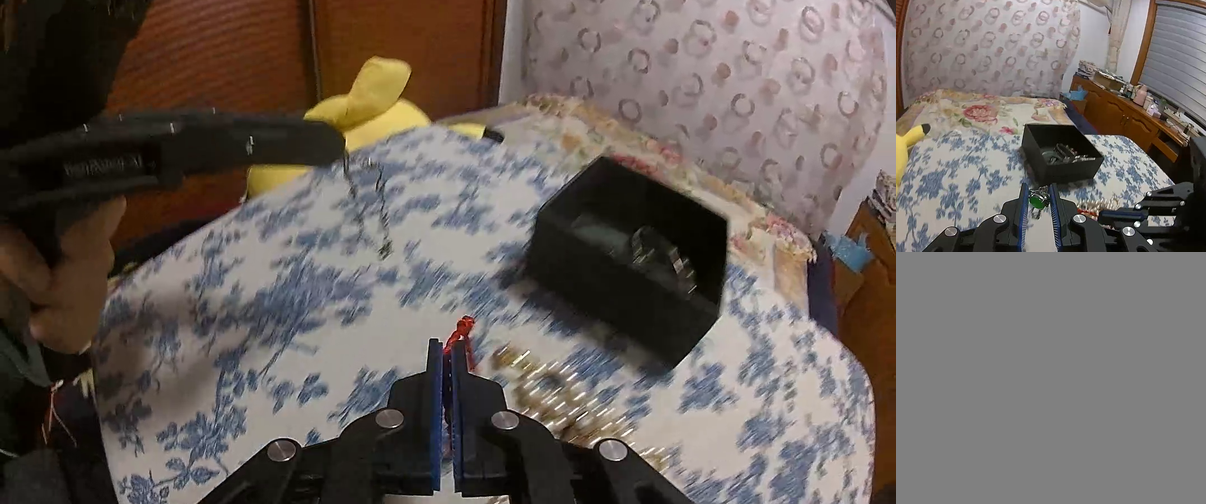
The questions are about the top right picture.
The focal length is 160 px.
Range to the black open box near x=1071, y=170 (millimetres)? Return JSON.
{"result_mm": 274}
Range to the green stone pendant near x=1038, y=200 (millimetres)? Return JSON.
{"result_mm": 116}
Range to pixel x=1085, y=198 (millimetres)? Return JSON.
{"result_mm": 268}
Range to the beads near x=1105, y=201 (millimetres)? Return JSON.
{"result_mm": 262}
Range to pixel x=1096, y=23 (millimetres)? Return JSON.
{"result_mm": 2055}
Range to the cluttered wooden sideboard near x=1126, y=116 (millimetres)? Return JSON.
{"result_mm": 1549}
